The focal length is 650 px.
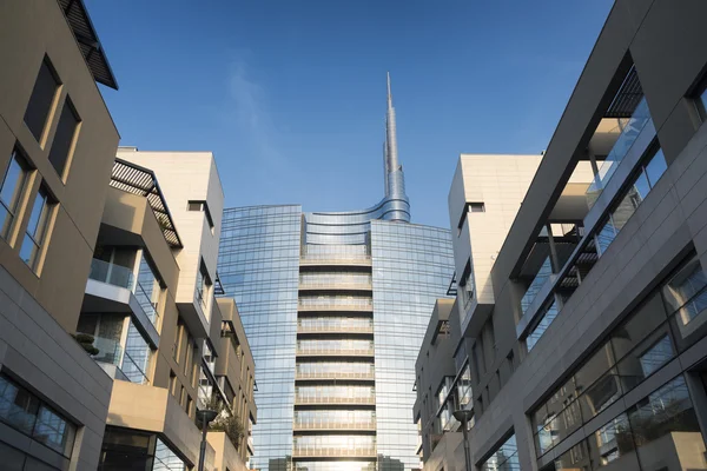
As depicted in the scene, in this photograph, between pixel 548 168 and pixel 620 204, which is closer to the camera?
pixel 620 204

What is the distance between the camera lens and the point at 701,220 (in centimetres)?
1499

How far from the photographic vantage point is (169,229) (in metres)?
34.1

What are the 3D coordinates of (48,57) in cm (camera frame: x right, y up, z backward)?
(-920, 539, -1959)

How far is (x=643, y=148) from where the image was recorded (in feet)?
62.8

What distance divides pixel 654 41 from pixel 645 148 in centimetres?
303

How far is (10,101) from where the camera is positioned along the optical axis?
17.0 m

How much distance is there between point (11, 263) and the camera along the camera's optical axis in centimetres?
1780

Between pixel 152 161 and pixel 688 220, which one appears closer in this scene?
pixel 688 220

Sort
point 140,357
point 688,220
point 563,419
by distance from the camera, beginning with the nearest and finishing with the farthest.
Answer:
point 688,220, point 563,419, point 140,357

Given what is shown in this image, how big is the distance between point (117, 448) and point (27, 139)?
12.6m

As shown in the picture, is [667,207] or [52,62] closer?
[667,207]

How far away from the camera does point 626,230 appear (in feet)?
63.5

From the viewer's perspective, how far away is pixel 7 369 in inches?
625

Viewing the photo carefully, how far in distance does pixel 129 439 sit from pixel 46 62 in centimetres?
1459

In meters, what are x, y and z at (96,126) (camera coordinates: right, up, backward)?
(-9.40, 3.98, -23.69)

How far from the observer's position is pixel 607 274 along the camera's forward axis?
2050 centimetres

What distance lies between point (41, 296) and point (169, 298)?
1365 centimetres

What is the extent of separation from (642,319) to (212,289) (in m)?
27.6

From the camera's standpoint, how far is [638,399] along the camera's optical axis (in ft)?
61.3

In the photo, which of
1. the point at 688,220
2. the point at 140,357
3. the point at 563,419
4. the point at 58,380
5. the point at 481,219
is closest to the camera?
the point at 688,220

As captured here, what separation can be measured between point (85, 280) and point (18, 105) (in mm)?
7534

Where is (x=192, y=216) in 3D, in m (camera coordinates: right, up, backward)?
(-9.50, 1.15, -38.31)
